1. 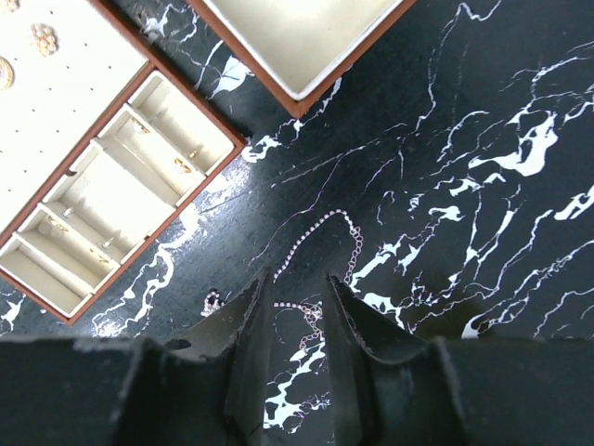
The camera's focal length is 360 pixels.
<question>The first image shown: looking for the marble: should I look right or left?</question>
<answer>Right.</answer>
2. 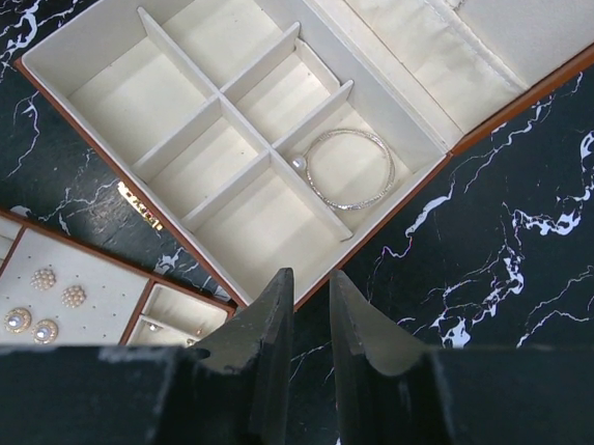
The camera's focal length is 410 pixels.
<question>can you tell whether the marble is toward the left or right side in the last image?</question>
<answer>Right.</answer>
